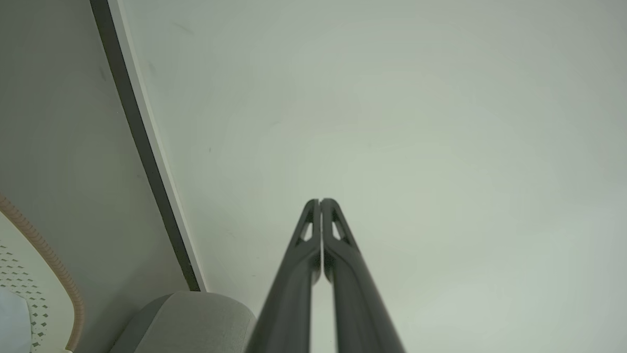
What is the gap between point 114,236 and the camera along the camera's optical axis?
1.966ft

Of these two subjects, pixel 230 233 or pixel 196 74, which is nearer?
pixel 196 74

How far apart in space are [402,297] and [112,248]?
2.959 ft

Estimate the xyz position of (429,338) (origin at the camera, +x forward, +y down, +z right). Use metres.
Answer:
(1.011, 0.673, 0.482)

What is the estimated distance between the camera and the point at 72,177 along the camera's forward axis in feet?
1.638

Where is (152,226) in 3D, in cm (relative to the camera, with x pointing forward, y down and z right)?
(73.9, 14.7, -47.2)

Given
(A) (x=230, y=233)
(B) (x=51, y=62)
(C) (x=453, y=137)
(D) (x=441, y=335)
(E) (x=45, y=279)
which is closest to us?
(E) (x=45, y=279)

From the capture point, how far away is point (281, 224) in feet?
2.553

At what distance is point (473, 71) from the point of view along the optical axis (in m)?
0.558

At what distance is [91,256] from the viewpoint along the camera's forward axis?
0.534 metres

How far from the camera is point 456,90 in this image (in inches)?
22.78

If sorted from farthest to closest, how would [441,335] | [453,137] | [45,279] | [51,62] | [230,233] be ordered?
[441,335], [230,233], [453,137], [51,62], [45,279]

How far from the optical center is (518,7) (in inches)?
19.56

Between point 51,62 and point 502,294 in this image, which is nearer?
point 51,62

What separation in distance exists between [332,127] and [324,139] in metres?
0.036

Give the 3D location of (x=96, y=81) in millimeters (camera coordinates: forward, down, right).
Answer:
(553, -209, -476)

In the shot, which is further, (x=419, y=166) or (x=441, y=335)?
(x=441, y=335)

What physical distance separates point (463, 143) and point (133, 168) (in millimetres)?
853

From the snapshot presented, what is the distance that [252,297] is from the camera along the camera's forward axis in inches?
37.13

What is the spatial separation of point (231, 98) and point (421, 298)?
2.961 ft

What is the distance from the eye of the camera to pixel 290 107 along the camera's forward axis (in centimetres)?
61.7

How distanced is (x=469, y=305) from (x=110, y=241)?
1.152 meters

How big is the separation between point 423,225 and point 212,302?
63.3 cm
